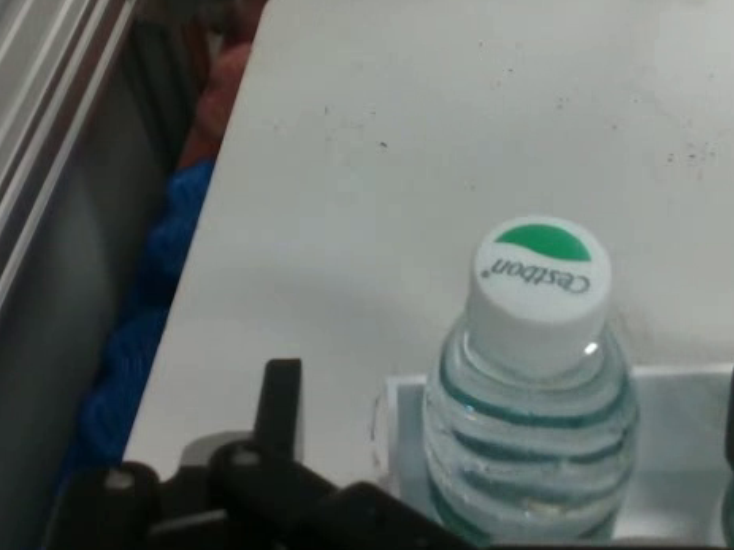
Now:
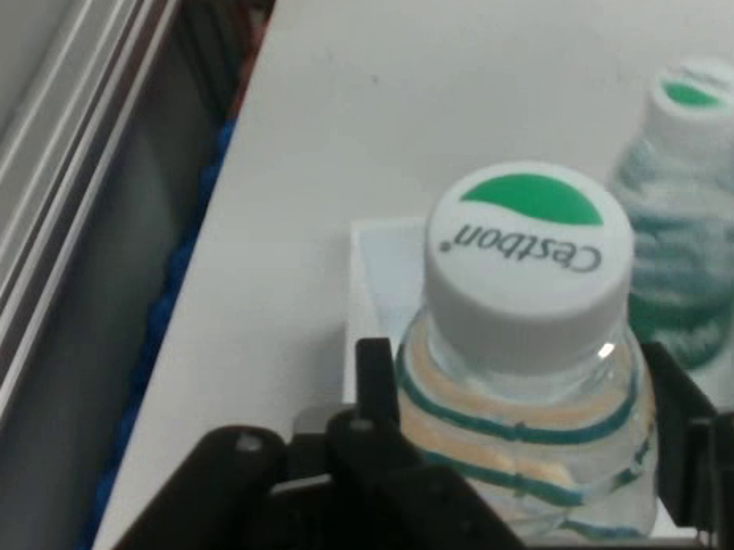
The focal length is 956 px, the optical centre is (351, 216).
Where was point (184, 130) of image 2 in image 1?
[127, 171]
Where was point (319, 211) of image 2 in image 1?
[318, 317]
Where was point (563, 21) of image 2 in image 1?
[615, 78]
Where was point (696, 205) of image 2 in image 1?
out of view
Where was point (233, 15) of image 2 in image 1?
[189, 40]
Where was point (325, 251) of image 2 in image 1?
[328, 374]
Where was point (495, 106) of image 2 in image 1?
[539, 184]
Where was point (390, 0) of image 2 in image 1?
[398, 42]
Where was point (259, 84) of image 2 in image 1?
[236, 141]
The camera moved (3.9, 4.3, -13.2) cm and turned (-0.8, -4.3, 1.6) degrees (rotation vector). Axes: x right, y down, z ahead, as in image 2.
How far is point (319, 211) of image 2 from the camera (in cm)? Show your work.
Match in image 1: (318, 317)
Lens distortion: small
Without the rotation = (318, 317) rotated by (0.8, 4.3, -1.6) degrees = (392, 303)
Shift in y = 303 - 211 = 92 px
Pixels from centre = 303 - 216 = 87 px
Depth = (focal length * move down - pixels from centre * move ahead) / shift = (956 * 4.3 - 87 * (-13.2)) / 92 = (4110.8 - (-1148.4)) / 92 = 5259.2 / 92 = 57.2 cm
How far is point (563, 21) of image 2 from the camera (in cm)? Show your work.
Match in image 1: (615, 78)
Lens distortion: small
Without the rotation = (615, 78) rotated by (0.8, 4.3, -1.6) degrees = (690, 52)
Shift in x = 690 - 563 = 127 px
Pixels from centre = 690 - 351 = 339 px
Depth = (focal length * move right - pixels from centre * move ahead) / shift = (956 * 3.9 - 339 * (-13.2)) / 127 = (3728.4 - (-4474.8)) / 127 = 8203.2 / 127 = 64.6 cm
